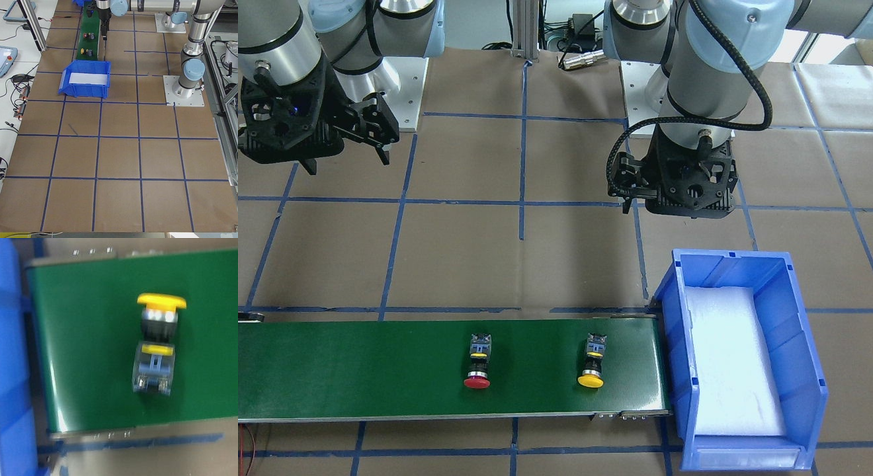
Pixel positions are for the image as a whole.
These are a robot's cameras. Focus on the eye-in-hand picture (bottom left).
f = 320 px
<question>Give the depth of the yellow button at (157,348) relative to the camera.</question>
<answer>0.288 meters</answer>
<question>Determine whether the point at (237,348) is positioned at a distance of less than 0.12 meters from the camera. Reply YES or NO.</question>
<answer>NO</answer>
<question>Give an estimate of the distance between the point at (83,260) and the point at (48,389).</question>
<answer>0.125 meters</answer>
